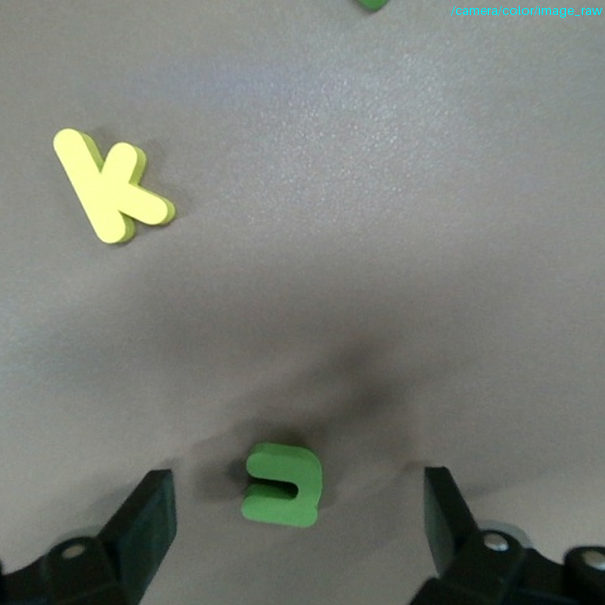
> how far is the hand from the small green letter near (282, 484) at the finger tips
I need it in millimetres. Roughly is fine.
8 mm
